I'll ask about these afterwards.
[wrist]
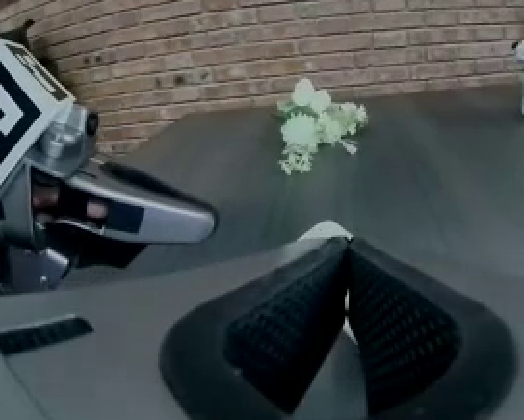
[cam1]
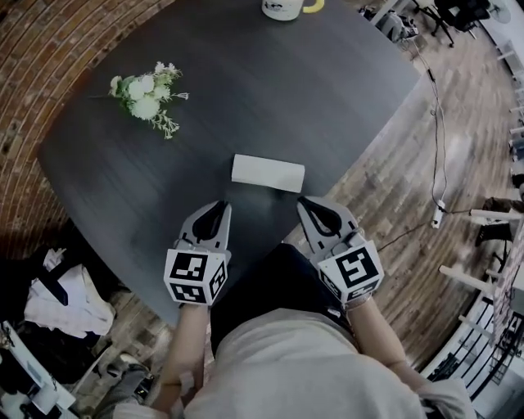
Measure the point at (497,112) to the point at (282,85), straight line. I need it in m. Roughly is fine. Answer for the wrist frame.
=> 0.66 m.
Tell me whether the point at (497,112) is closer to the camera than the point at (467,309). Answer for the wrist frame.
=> No.
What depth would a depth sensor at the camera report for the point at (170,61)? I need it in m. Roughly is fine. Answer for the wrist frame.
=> 0.94 m.
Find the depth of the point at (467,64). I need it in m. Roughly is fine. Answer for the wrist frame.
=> 0.71 m.
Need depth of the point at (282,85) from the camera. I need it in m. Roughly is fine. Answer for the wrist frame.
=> 0.90 m.
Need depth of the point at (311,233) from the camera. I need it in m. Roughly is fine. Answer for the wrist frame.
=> 0.27 m.
